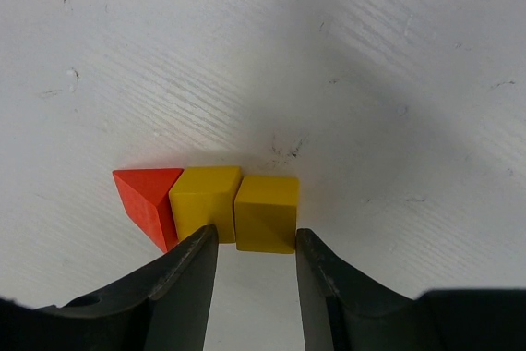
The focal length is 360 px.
Q: What 3D move in camera directions (left/right, up/down, forward/back) takes the yellow cube at (267,211) to the position of the red wedge at (149,201)? In millimeters, please. A rough figure will do.
A: 46 left, then 4 up, then 2 forward
Q: Checking alignment: is the yellow block at (206,201) over 10 millimetres off the gripper's pointing line? Write 1 for yes and 0 for no.
A: 1
